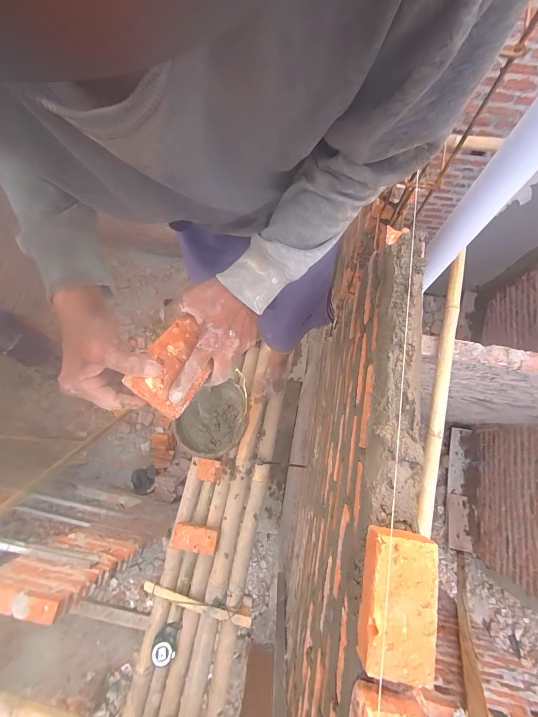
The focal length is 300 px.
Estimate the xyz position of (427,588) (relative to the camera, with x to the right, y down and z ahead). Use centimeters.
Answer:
(19.9, 28.9, 37.3)

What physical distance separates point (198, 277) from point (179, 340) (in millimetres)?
436

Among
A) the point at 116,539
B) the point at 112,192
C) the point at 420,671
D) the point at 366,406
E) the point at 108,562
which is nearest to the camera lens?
the point at 112,192

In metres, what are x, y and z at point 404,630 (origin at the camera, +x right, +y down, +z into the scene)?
(0.166, 0.333, 0.364)

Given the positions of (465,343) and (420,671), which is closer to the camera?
(420,671)

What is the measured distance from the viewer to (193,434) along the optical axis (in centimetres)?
109.5

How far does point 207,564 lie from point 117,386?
1.121 metres

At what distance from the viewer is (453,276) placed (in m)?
1.500

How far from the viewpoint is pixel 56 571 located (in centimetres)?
149.4

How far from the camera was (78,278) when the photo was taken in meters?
0.338

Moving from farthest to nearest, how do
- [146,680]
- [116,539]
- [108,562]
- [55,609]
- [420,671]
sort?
[116,539], [108,562], [55,609], [146,680], [420,671]

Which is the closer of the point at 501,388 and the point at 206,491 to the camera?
the point at 206,491

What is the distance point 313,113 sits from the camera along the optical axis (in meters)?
0.233

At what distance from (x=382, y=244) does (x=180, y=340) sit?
1.553 ft

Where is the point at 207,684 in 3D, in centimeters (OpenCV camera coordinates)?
(-21.9, 115.6, 105.5)

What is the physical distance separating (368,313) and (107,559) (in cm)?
200.3

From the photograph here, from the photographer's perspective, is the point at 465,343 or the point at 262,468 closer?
the point at 262,468

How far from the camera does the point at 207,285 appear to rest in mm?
372

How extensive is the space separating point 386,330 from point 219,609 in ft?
3.856

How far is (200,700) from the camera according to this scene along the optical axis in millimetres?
1029

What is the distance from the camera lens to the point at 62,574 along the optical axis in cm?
149.1

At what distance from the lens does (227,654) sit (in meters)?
1.117

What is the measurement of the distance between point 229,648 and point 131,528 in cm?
132.0
